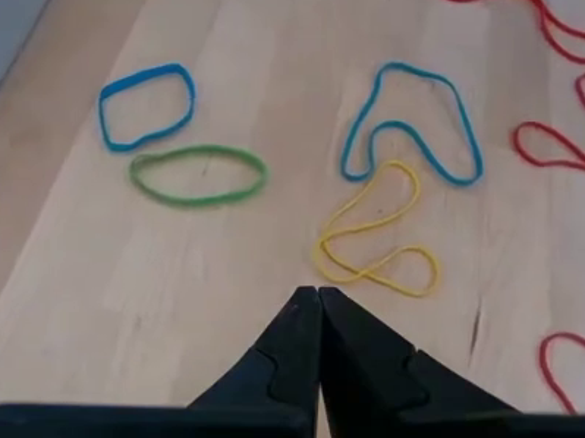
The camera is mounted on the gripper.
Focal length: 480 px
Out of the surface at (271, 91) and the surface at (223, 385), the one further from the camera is the surface at (271, 91).
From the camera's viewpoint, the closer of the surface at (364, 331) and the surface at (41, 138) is the surface at (364, 331).
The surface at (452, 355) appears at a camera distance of 24.7 cm.
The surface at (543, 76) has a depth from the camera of 34.3 cm.
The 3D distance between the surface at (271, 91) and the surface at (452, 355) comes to 18.2 cm.
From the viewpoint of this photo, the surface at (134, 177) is 25.3 cm away.
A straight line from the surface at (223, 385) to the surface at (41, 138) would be 24.0 cm long.
